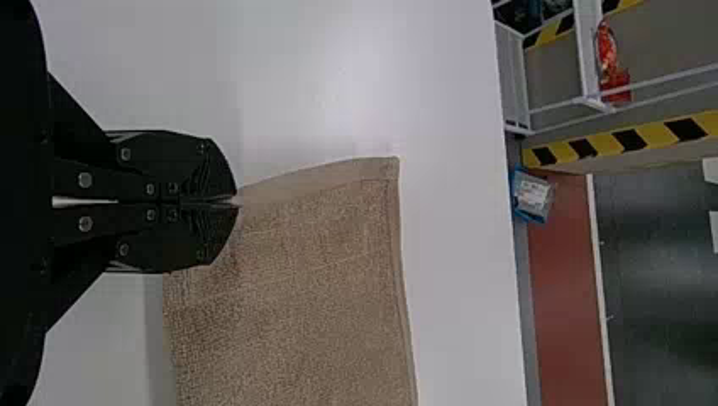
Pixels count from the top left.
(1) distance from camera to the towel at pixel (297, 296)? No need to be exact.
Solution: The towel at pixel (297, 296) sits about 9 inches away.
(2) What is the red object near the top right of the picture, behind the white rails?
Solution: It looks like a red fire extinguisher.
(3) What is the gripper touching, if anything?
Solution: The gripper's closed tips are at the edge of a tan towel.
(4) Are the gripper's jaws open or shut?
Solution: Shut, or nearly so.
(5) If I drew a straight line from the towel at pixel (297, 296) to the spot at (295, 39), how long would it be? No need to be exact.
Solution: 7 inches or so.
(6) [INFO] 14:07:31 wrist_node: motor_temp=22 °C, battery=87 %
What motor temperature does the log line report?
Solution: The log line reports a motor temperature of 22 °C.
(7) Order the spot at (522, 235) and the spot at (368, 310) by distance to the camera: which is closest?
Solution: The nearer one is the spot at (368, 310).
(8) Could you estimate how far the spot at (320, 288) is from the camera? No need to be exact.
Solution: 9 inches or so.
